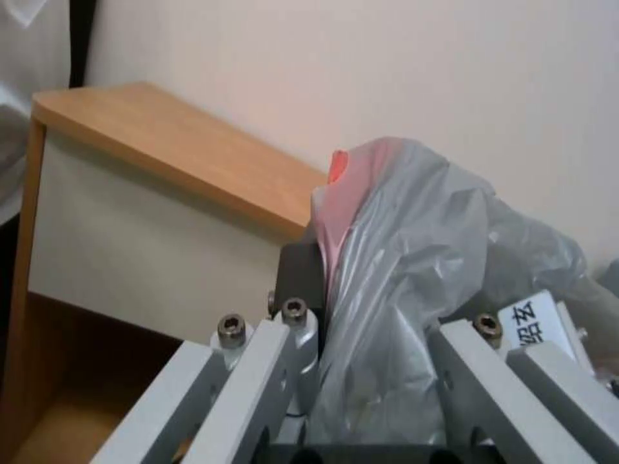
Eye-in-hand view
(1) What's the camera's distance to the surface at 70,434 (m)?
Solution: Roughly 0.453 metres
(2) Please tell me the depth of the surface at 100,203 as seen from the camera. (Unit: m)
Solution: Roughly 0.310 metres
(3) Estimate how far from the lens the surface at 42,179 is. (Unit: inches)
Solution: Roughly 11.7 inches
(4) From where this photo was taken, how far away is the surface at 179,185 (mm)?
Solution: Roughly 314 millimetres
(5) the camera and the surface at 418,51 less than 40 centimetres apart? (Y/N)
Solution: N
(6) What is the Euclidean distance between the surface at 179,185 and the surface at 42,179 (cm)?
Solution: Roughly 12.7 centimetres
